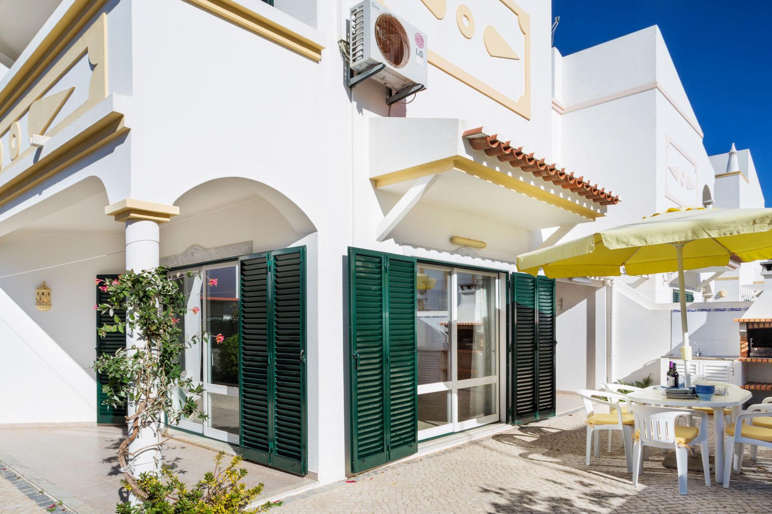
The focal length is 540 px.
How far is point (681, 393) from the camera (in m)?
5.832
